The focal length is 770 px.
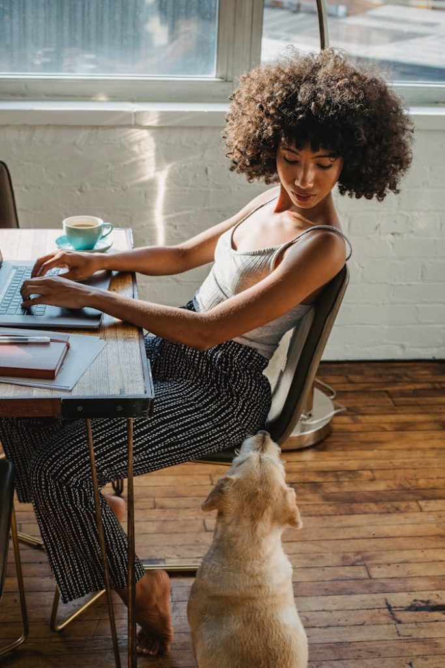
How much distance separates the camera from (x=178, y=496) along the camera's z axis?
231 centimetres

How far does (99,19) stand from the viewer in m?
2.70

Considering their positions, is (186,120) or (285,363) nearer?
(285,363)

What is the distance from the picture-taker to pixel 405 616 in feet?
6.27

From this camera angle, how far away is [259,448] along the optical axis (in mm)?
1483

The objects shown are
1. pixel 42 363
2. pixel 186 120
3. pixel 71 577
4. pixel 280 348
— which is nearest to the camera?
pixel 42 363

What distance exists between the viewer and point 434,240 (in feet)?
9.86

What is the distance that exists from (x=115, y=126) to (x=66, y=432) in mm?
1397

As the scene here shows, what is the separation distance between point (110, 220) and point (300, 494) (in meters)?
1.21

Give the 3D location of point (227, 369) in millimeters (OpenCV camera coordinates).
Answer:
(12, 82, 1763)

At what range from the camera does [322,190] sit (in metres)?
1.76

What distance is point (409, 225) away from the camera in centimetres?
296

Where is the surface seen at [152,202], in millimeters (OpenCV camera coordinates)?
(-257, -480, 2805)

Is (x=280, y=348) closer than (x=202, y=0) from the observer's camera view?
Yes

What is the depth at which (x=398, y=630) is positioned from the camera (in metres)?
1.87

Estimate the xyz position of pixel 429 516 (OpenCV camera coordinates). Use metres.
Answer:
(0.62, 0.54, 2.28)

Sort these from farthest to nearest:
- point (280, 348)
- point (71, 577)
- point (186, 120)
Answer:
point (186, 120)
point (280, 348)
point (71, 577)

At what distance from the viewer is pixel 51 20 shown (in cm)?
268

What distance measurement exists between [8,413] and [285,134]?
919mm

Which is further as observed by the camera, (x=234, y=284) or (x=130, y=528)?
(x=234, y=284)

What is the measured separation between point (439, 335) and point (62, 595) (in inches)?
81.4

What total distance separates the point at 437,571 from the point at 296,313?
855 millimetres

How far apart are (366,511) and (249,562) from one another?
0.94 metres
